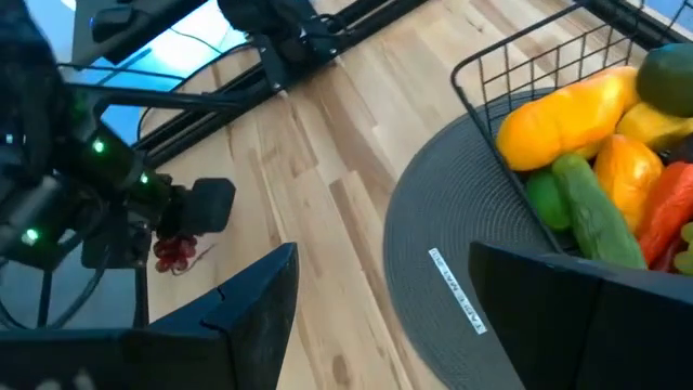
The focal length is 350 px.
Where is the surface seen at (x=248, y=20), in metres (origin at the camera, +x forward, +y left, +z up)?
(0.492, 0.148, 0.248)

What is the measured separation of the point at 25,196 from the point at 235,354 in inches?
10.77

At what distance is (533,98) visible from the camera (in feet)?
1.414

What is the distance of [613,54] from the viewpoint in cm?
41.7

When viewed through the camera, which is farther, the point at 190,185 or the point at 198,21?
the point at 198,21

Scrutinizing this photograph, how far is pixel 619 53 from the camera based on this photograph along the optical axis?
41.4cm

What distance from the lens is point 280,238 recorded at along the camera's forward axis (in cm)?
47.6

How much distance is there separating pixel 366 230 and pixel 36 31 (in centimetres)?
34.3

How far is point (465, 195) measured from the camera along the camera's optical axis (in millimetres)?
411

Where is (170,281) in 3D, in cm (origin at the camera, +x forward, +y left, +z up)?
(51.1, 26.7, -12.4)

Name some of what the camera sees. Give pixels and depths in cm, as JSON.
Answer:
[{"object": "green cucumber", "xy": [590, 211], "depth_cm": 27.7}]

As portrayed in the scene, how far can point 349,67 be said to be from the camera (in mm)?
572

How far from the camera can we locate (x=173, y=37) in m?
0.838

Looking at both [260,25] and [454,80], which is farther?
[260,25]

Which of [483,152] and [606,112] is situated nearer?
[606,112]

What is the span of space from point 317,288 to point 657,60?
1.333 ft

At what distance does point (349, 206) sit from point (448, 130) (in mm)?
163

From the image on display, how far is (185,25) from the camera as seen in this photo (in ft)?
2.769
